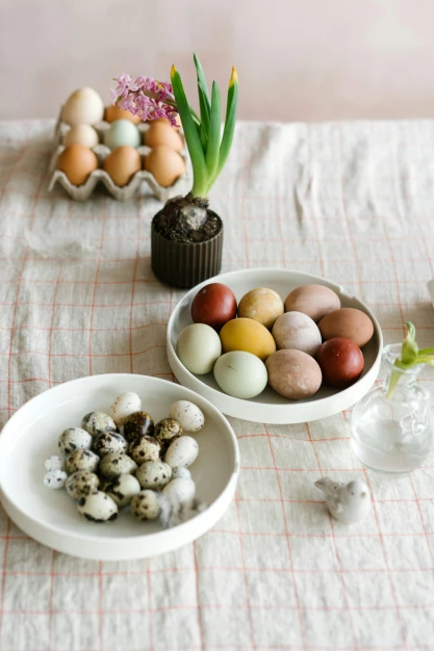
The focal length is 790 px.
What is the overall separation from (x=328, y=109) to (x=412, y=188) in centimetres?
89

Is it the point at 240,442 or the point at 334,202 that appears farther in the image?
the point at 334,202

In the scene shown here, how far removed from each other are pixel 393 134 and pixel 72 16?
988 mm

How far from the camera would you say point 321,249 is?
1388mm

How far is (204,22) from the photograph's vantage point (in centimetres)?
215

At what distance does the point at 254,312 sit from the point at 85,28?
1.37m

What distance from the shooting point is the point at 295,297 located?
115 cm

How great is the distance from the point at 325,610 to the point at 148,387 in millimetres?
366

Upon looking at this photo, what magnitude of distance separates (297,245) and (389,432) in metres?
0.50

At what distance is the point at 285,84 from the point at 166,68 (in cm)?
35

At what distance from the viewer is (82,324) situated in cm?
121

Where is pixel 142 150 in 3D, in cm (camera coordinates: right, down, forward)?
(-14, -33, 150)

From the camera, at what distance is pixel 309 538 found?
894mm

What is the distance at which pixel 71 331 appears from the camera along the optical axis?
119 centimetres

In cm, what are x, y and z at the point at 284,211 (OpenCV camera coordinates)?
(13, -21, 148)

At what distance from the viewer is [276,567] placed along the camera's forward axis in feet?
2.82

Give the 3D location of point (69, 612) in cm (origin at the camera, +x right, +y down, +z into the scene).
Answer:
(-15, 29, 81)

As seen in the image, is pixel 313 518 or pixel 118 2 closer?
pixel 313 518

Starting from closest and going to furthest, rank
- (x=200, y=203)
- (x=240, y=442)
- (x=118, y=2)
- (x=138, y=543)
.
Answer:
(x=138, y=543)
(x=240, y=442)
(x=200, y=203)
(x=118, y=2)

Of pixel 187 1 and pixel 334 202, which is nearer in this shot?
pixel 334 202

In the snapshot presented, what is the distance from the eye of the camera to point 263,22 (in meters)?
2.16

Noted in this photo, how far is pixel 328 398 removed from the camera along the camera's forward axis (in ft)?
3.33

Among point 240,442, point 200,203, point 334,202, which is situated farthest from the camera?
point 334,202
